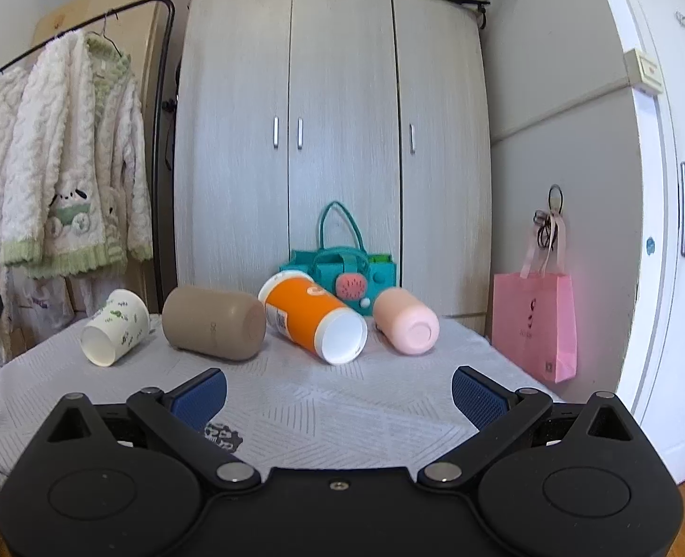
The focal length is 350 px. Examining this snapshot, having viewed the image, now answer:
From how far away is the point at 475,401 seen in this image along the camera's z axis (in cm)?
10.9

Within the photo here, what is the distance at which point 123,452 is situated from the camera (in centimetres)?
5.3

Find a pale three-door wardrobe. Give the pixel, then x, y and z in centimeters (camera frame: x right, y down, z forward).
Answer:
[334,128], at (-2.4, -45.5, 99.7)

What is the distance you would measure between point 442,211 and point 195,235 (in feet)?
2.534

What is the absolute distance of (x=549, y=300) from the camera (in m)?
0.744

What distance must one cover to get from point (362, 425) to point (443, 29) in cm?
131.3

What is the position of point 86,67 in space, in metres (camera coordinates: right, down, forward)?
(-0.618, -0.525, 0.565)

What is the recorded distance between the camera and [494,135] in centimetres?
111.2

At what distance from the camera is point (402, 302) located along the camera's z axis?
40.3 cm

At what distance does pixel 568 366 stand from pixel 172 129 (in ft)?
4.943

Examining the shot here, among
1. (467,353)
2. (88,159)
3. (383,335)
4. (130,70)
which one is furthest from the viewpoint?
(130,70)

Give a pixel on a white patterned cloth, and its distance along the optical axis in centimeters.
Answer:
[315, 401], 28.0 centimeters

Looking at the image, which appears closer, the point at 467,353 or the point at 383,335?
the point at 467,353

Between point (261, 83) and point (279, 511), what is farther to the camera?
point (261, 83)

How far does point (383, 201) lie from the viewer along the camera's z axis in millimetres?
1058

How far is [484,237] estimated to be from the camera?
114.6cm

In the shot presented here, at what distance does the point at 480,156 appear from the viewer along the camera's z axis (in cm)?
109.8

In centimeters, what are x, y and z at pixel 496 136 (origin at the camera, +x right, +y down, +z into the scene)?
(55.3, -51.5, 110.5)

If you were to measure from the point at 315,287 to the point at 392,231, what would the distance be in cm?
71.1
